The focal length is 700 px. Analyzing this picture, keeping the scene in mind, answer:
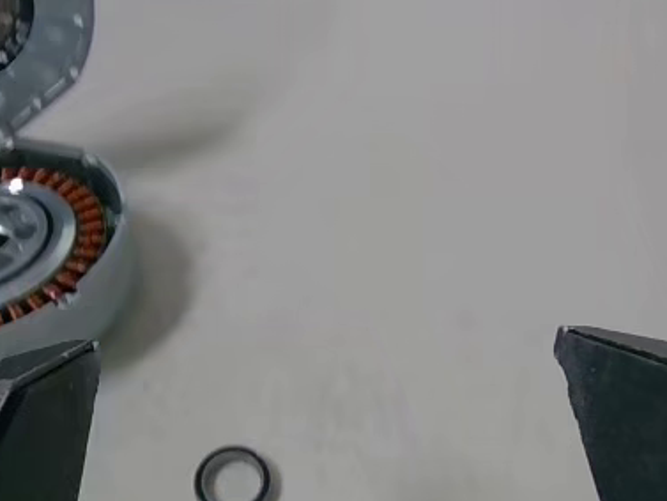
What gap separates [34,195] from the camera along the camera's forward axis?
21.9 cm

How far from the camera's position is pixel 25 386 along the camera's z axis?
0.08 metres

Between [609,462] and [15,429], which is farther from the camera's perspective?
[609,462]

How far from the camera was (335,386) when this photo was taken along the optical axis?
200 millimetres

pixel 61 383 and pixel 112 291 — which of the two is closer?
pixel 61 383

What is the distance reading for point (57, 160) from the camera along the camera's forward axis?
9.07 inches

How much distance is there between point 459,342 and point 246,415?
68mm

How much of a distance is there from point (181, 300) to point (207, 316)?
0.01m

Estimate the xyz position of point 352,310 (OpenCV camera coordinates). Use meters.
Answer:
(0.006, 0.019, 0.223)

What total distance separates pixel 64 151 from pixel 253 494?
132 millimetres

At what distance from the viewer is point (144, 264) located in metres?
0.23

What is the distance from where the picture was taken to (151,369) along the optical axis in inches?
7.94

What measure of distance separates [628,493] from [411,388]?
0.11 meters

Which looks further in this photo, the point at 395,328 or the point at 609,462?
the point at 395,328

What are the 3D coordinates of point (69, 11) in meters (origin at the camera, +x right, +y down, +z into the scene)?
(-0.088, -0.080, 0.228)

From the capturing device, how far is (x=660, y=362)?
0.284 ft

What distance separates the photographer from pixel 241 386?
0.652ft

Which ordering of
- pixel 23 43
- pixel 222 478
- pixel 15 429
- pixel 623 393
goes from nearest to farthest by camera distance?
pixel 15 429 < pixel 623 393 < pixel 222 478 < pixel 23 43

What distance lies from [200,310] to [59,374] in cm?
13.7

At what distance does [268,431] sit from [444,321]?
0.07 metres

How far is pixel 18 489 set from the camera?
0.226ft

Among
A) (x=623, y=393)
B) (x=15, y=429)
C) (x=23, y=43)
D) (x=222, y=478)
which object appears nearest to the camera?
(x=15, y=429)

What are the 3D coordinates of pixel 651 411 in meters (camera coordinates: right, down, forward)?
(0.038, 0.019, 0.087)
